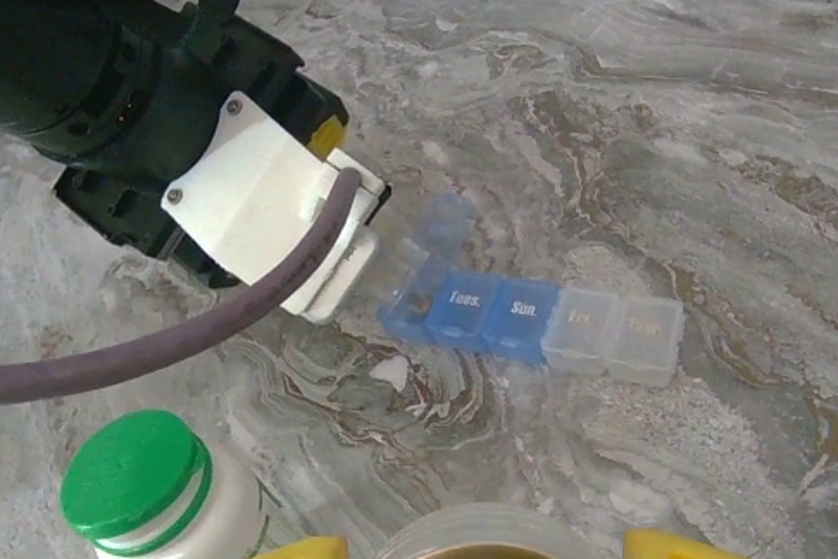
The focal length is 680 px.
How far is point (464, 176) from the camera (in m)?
0.43
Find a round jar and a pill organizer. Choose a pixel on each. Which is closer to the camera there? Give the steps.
Round jar: at (168, 508), depth ≈ 18.7 cm
Pill organizer: at (531, 321), depth ≈ 31.1 cm
Comparison: 18.7 < 31.1
Closer: round jar
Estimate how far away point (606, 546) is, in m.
0.26
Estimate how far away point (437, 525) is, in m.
0.09
